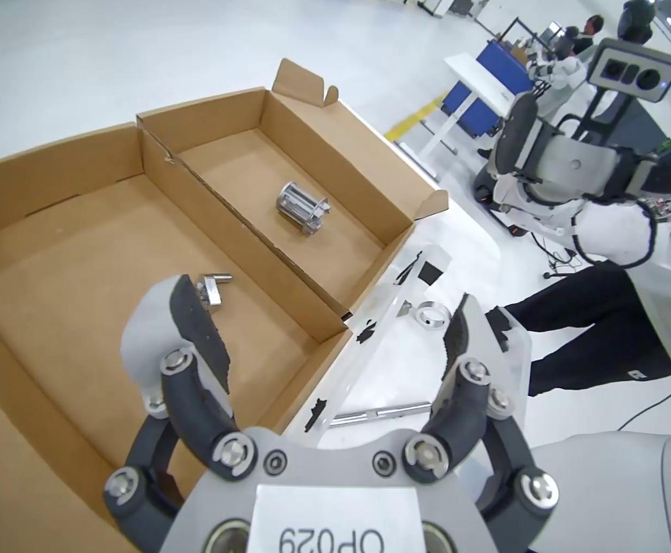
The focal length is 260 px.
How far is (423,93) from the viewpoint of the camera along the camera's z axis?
2.816 metres

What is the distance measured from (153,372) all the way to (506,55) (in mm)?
3257

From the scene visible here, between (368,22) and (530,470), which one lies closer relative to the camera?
(530,470)

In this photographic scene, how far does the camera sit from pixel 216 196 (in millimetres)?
264

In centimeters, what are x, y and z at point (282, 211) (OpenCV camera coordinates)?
(-7.7, -9.5, 37.9)

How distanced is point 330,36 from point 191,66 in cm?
169.4

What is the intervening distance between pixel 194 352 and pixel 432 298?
423 millimetres

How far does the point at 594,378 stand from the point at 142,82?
7.275 feet

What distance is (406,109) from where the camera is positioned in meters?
2.434

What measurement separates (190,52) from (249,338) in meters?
2.018

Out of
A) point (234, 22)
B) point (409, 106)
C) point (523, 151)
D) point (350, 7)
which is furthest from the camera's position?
point (350, 7)

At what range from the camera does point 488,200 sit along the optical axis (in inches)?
88.01

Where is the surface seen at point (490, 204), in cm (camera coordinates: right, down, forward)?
(135.0, -62.4, 225.8)

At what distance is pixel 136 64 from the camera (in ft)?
4.128

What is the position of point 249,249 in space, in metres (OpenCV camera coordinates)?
(-0.094, -0.030, 0.279)

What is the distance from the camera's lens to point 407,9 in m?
4.207

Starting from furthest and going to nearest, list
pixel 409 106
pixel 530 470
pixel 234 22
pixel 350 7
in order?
1. pixel 350 7
2. pixel 409 106
3. pixel 234 22
4. pixel 530 470

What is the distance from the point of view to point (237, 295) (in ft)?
0.955

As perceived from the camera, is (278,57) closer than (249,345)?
No

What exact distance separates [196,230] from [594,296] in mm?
993

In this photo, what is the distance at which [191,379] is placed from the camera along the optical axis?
72 millimetres

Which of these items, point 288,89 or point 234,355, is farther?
point 288,89

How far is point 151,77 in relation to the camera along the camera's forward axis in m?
1.267
